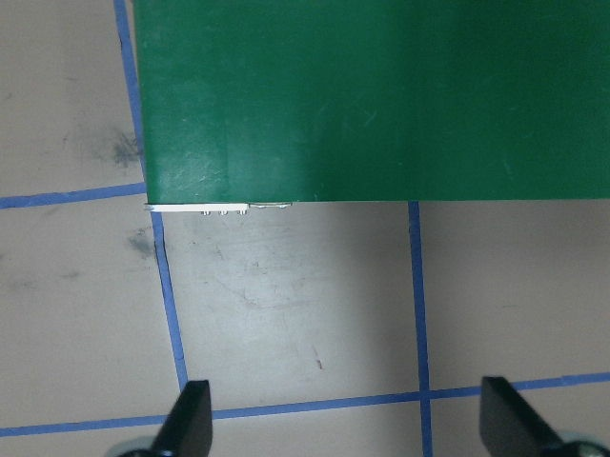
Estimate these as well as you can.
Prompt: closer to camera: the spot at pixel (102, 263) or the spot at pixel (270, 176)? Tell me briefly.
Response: The nearer one is the spot at pixel (270, 176).

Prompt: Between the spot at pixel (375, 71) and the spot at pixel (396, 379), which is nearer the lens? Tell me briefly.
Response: Closer: the spot at pixel (375, 71)

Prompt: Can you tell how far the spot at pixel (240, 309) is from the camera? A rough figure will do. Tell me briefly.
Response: Its depth is about 43 centimeters.

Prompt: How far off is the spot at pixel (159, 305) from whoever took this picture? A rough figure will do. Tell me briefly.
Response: It's 43 centimeters away.

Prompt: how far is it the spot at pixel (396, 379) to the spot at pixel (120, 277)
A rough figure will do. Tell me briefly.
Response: approx 29 centimeters

